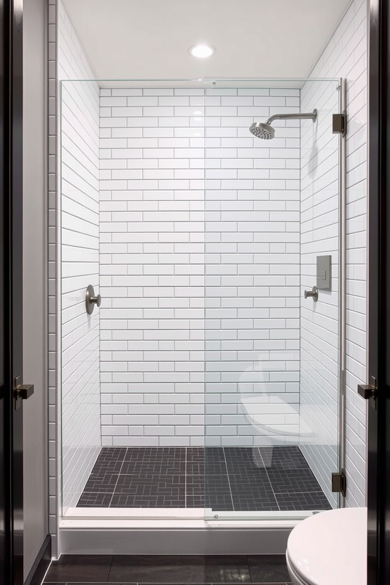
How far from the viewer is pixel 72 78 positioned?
2252 mm

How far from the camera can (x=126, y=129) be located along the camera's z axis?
3035 millimetres

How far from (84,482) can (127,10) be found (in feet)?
8.04

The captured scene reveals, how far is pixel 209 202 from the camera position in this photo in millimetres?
2016

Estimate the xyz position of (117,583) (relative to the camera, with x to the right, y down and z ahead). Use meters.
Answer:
(-0.32, 1.19, 1.81)

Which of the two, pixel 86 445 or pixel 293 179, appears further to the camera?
pixel 86 445

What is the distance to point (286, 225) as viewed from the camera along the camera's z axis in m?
2.02

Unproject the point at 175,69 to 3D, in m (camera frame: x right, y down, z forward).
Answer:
(-0.12, -1.35, 2.71)

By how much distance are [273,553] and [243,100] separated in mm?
2035

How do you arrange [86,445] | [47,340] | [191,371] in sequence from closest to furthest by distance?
[47,340] → [86,445] → [191,371]

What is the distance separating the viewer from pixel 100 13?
6.83 ft

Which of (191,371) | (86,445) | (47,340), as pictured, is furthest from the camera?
(191,371)

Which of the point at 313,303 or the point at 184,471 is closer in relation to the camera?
the point at 313,303

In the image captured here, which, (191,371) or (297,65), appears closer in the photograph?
(297,65)

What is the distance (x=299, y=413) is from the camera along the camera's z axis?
6.79 ft

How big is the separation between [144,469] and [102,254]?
56.3 inches

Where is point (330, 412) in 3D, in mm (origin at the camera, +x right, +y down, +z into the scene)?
(640, 567, 2107)

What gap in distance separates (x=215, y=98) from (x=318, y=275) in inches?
36.9

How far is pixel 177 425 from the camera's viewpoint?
3111mm

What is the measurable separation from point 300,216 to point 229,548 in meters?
1.54

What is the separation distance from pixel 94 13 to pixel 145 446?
8.50 feet

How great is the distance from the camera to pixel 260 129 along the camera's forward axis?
1.95 meters

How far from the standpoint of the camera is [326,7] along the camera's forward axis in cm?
202
